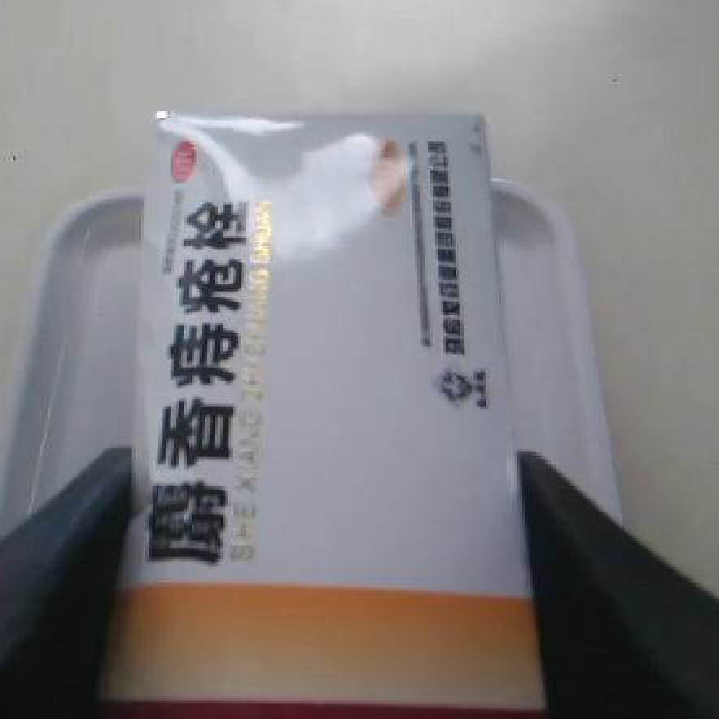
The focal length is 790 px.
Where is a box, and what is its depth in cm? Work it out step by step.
Position in the image: (325, 430)
Edges: (141, 414), (509, 416)
Size in the image = √((509 − 141)² + (416 − 414)²) = 368 px
Real size ≈ 4.8 cm
Depth = focal length × real size / size in the image = 790 × 4.8 / 368 = 10.3 cm
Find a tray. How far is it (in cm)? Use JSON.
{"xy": [68, 333], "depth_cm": 28.4}
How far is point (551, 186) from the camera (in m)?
0.30
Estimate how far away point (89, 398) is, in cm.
27.3
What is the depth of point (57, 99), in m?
0.34
